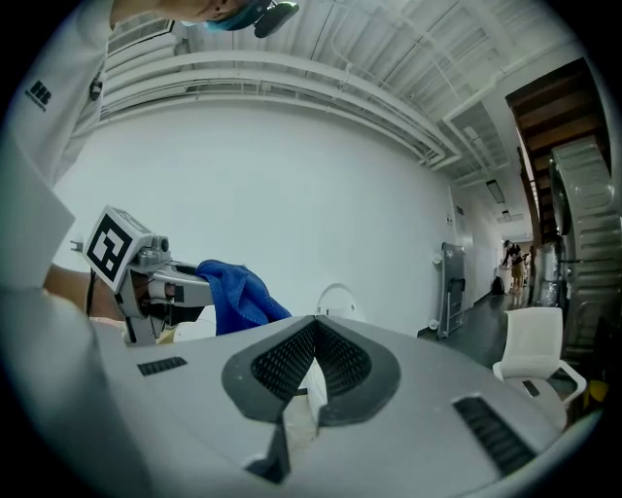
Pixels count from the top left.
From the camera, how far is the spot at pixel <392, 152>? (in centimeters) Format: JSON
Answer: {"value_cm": 149}
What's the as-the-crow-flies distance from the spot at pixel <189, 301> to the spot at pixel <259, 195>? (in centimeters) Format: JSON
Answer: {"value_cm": 100}
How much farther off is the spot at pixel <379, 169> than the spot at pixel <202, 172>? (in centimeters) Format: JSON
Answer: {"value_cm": 49}
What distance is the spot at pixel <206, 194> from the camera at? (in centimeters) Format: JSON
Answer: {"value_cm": 90}
